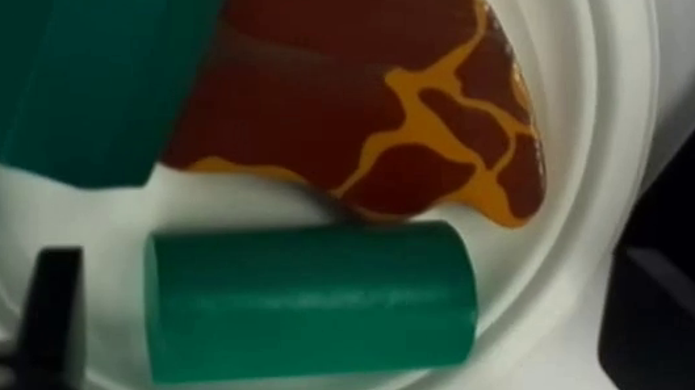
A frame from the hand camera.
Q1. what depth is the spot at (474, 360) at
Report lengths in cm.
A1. approx. 22.3 cm

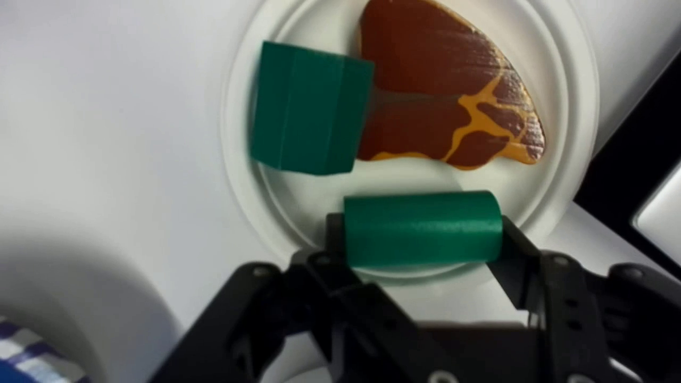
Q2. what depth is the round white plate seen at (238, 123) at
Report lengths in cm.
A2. approx. 15.5 cm

